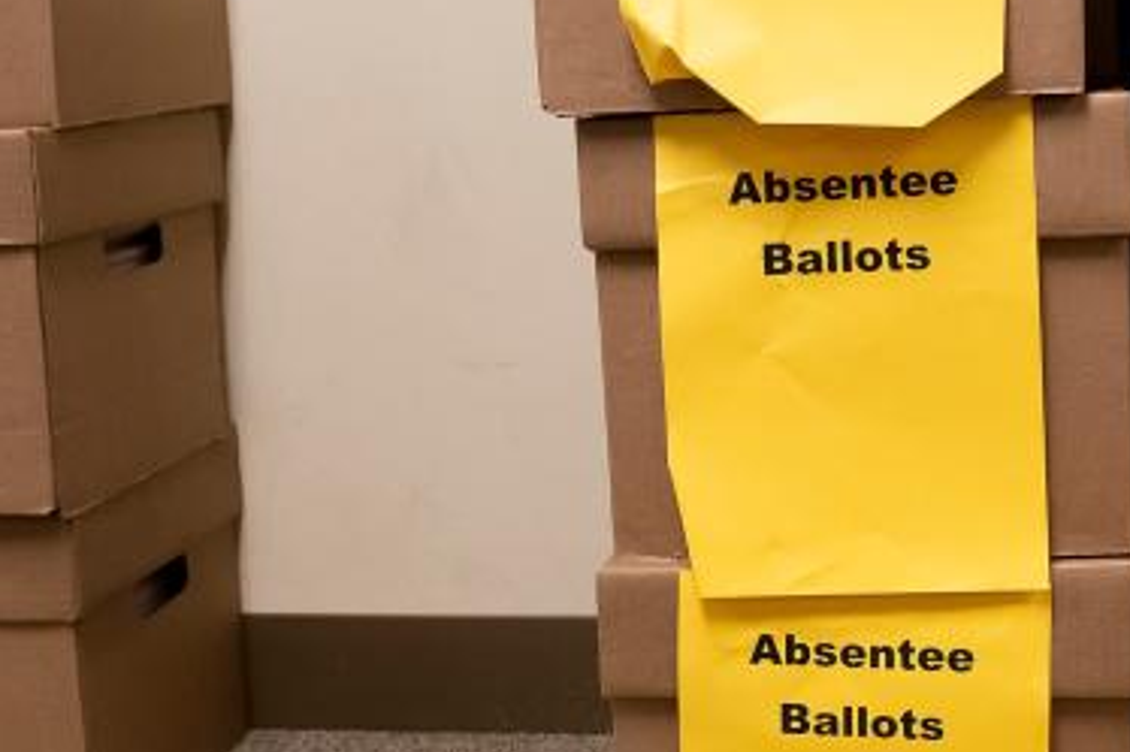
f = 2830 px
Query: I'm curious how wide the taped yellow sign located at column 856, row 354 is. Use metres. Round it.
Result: 0.2 m
